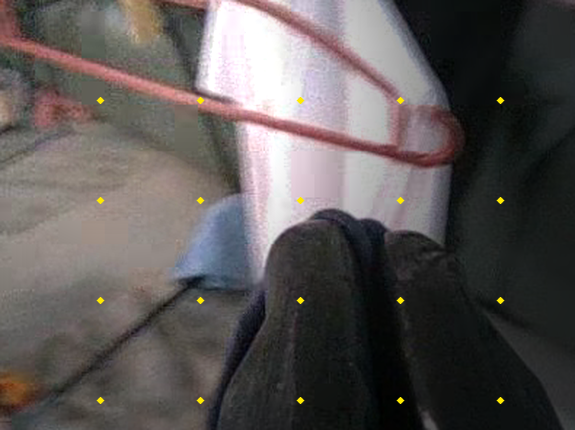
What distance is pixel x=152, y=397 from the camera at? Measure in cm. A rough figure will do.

About 94 centimetres.

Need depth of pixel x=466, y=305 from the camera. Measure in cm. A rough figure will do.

About 7 centimetres.

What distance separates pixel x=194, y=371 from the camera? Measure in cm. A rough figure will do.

About 98 centimetres.

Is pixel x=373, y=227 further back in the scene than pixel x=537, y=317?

No.

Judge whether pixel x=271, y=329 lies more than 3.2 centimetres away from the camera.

Yes.

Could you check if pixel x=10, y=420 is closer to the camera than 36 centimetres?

No.

